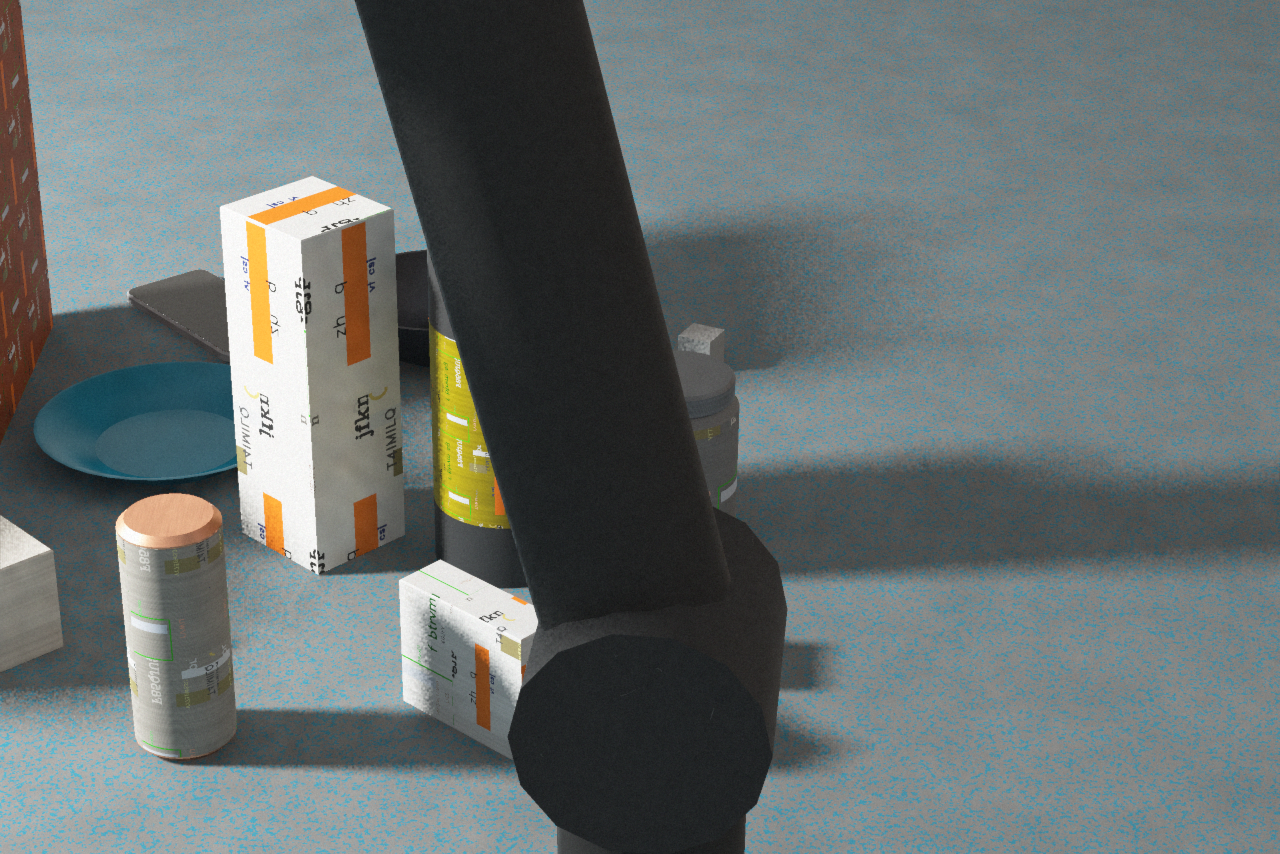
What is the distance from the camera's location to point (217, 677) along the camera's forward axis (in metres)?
1.307

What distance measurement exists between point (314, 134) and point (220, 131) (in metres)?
0.080

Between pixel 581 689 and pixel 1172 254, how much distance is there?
3.476 feet

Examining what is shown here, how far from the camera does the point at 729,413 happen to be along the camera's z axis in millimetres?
1486

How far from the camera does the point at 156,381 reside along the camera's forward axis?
1.688 m

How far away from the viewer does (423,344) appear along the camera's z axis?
1.703 meters

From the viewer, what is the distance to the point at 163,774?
131.2 centimetres

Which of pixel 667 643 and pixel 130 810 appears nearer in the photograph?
pixel 667 643

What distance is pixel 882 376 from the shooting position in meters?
1.743

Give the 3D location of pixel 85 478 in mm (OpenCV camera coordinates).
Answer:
(-349, 32, 1598)

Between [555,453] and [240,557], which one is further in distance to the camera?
[240,557]

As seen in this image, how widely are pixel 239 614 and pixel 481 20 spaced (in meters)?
0.633

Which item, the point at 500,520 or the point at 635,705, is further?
the point at 500,520

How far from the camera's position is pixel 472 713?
1335mm

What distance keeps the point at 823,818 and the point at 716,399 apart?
0.948ft

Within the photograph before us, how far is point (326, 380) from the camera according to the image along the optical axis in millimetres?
1446

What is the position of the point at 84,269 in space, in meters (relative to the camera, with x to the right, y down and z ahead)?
(-0.414, -0.117, 1.891)
